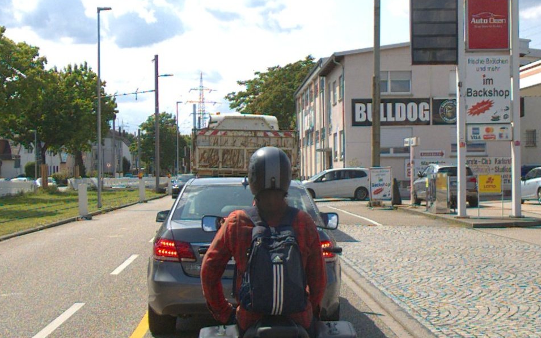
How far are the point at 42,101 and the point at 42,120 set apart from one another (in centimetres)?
1143

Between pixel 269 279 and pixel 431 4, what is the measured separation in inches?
874

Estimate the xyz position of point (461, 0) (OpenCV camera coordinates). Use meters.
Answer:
(5.33, -4.49, 25.68)

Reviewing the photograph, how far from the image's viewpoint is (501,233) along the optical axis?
68.6 ft

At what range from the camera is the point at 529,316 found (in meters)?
9.48

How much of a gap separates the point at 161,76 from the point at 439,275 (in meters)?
58.1

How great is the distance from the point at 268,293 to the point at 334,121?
167 ft

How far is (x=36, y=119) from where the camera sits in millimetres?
72826

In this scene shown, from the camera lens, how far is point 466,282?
12.4m

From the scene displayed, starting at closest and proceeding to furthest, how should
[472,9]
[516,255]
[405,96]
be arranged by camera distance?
[516,255] < [472,9] < [405,96]

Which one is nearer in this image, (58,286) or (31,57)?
(58,286)

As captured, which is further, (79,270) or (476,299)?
(79,270)

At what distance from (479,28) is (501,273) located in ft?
45.2

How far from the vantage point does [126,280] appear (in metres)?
13.0

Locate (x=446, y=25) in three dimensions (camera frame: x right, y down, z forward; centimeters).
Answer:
(493, -382, 2566)

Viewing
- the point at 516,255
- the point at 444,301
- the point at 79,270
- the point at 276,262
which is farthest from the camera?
the point at 516,255

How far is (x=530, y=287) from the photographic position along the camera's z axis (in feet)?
37.9

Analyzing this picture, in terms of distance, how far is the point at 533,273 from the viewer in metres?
13.0

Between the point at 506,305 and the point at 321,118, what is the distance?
54.1m

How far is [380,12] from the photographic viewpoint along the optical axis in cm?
3694

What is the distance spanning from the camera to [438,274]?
13.4m

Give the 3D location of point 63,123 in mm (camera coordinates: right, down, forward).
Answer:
(-16490, -3462, 72974)

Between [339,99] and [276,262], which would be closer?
[276,262]
